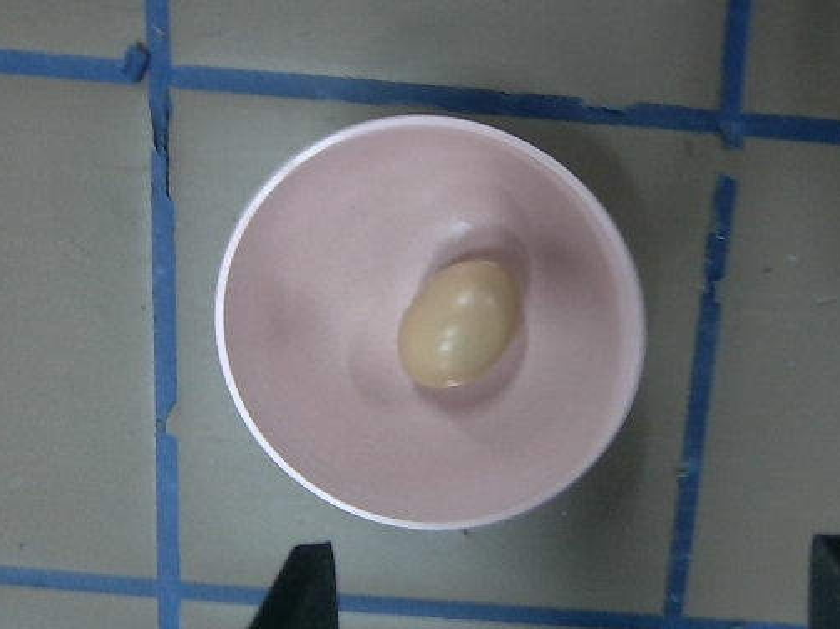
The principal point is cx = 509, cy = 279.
What is the position of the egg in m, measured from the camera along the axes x right, y up, z backward?

(-0.019, -0.018, -0.300)

